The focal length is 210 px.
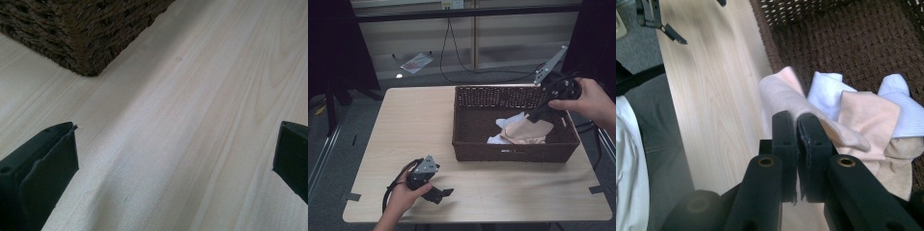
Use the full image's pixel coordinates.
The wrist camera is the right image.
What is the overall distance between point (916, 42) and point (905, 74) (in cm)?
6.0

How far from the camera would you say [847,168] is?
0.228 feet

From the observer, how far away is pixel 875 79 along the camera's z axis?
0.334 meters

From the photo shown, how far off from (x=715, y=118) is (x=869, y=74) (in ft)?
0.878

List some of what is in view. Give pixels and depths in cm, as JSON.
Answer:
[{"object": "white cloth", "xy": [909, 113], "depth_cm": 28.5}, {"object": "peach cloth", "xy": [861, 119], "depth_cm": 28.3}]

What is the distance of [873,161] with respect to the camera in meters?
0.272

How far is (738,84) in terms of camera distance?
1.207 feet

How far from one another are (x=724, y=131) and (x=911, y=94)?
308 mm

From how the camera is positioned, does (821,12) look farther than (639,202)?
No

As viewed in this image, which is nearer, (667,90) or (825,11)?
(825,11)

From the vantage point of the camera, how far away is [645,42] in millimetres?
1205

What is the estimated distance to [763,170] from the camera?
2.68 inches

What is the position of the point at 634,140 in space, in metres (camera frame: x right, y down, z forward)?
(-0.274, 0.052, 0.426)

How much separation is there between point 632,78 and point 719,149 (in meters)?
0.421

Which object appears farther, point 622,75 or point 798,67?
point 622,75

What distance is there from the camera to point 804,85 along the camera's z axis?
34.7 centimetres

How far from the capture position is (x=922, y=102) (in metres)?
0.318

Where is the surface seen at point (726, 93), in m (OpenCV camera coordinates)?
(-0.077, -0.038, 0.368)
